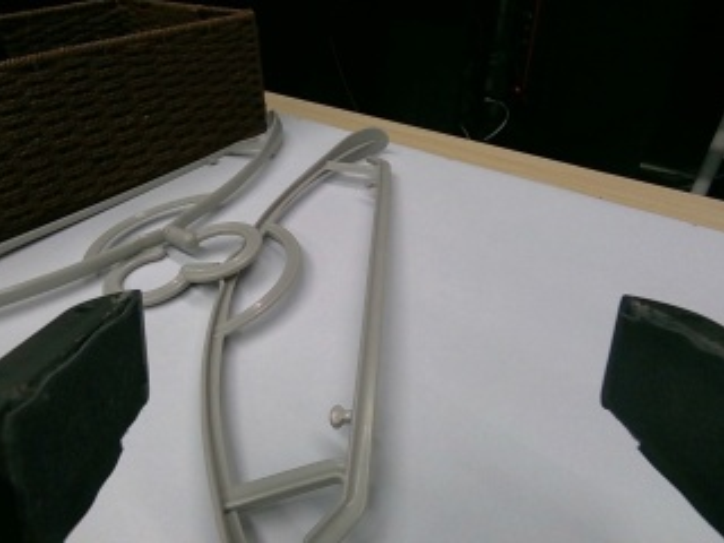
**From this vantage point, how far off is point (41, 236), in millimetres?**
About 373 millimetres from the camera.

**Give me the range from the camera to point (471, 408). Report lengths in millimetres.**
I'd estimate 241 millimetres.

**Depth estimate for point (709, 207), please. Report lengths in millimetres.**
It's about 423 millimetres away.

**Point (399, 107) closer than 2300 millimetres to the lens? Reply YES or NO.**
YES.

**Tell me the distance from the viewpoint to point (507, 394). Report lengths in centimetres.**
It's 24.7 centimetres away.

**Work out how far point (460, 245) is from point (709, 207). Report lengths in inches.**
The distance is about 9.1 inches.

